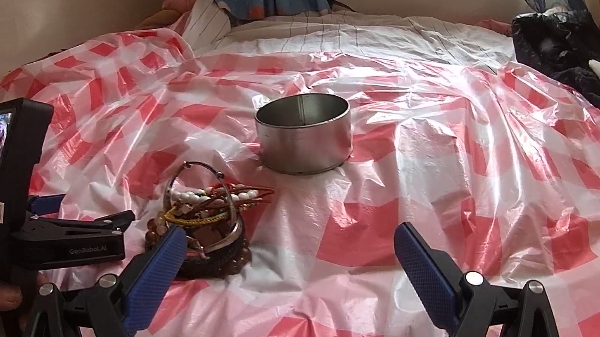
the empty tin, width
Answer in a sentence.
The estimated width of the empty tin is 9.2 centimetres.
